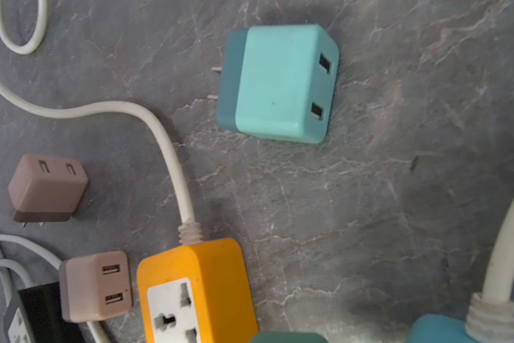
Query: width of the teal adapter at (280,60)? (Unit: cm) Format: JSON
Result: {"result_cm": 4.8}
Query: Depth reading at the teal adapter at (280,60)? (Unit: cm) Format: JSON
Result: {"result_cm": 12.4}
